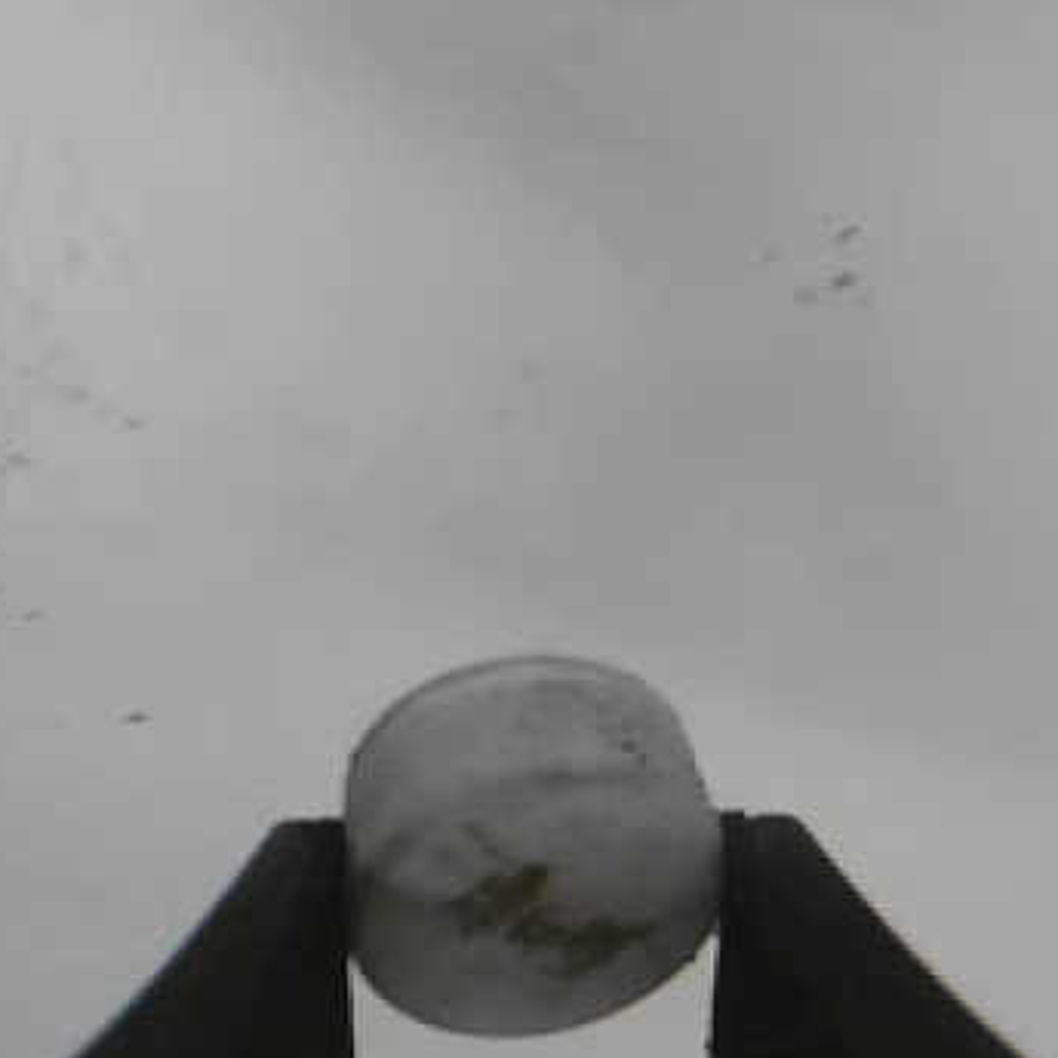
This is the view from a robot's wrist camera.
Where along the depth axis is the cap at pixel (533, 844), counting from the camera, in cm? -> Somewhere near 11.2 cm.
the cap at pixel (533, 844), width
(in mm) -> Approximately 28 mm.
